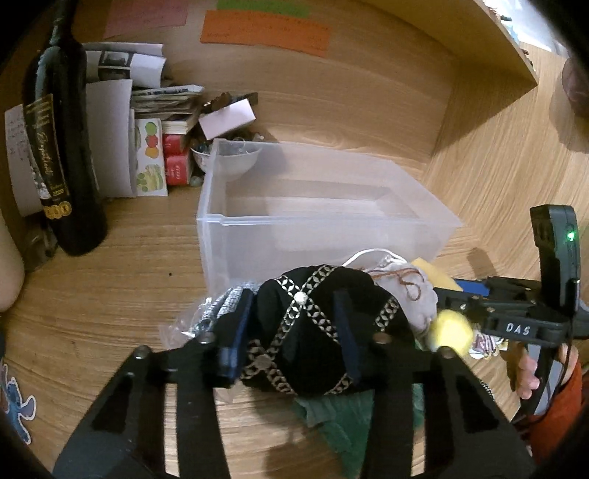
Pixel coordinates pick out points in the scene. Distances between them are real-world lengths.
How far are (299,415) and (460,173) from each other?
0.514 meters

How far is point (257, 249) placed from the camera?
0.493 ft

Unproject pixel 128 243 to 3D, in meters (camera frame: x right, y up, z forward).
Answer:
(-0.172, -0.006, 0.190)

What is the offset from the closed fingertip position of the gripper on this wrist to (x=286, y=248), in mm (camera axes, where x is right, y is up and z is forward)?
(-4, 28, 27)

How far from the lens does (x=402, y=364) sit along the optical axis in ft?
0.203

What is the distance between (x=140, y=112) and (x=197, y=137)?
0.096 meters

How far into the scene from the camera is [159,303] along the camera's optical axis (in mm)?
152

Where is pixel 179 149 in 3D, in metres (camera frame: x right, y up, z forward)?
(-0.140, 0.110, 0.238)

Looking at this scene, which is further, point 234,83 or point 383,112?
point 383,112

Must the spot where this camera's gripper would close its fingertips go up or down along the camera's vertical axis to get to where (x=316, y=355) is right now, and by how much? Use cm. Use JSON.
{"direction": "down", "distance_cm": 2.0}

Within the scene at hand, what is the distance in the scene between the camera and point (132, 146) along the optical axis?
201mm

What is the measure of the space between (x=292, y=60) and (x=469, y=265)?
0.423 meters

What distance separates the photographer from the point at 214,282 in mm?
163

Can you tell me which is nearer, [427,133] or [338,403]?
[338,403]

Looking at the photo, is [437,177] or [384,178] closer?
[384,178]

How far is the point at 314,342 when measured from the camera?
0.099 meters

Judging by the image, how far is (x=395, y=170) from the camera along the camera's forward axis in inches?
11.71

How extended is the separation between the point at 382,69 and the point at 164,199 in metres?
0.427

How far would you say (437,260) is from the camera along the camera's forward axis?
0.262 metres

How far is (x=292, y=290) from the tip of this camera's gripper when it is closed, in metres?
0.019

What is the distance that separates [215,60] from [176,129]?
146mm

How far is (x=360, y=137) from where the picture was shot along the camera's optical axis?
399mm

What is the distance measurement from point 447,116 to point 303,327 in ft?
1.813

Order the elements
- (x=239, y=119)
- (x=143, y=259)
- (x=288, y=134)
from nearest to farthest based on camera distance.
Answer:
(x=143, y=259), (x=239, y=119), (x=288, y=134)

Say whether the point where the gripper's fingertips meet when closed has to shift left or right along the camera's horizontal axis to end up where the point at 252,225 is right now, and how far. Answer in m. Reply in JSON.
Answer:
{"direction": "left", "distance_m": 0.024}

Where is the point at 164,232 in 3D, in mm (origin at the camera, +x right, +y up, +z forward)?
(-137, 6, 214)

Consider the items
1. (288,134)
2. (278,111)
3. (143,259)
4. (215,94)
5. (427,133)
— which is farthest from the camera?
(427,133)
